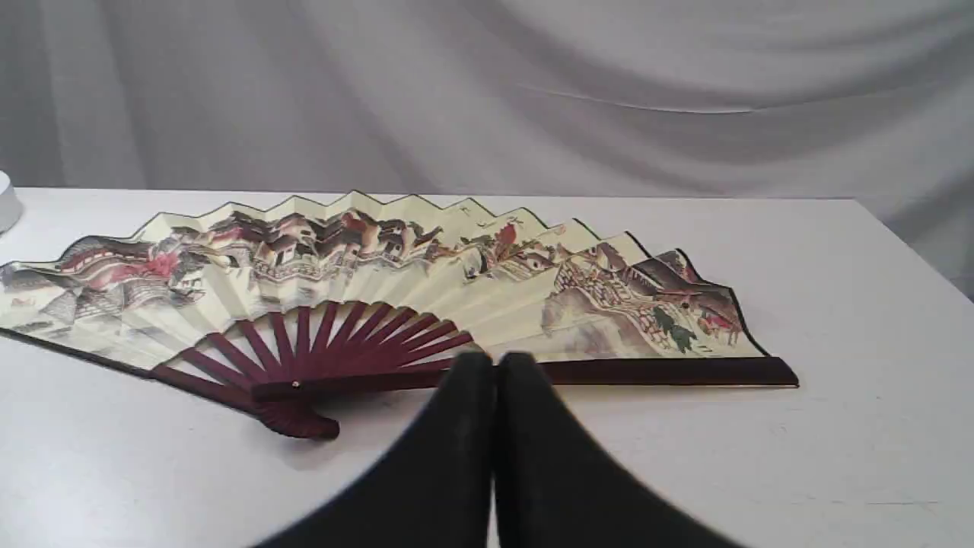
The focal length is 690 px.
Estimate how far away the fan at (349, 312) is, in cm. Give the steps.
Physical span ≈ 47.2 cm
Edge pixels: (36, 343), (703, 279)
Apparent span = √((703 - 36)² + (343 - 279)²) = 670 px
Depth = focal length × physical span / apparent span = 690 × 47.2 / 670 = 48.6 cm
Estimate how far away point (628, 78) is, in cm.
139.6
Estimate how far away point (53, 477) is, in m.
0.364
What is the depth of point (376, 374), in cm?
40.5
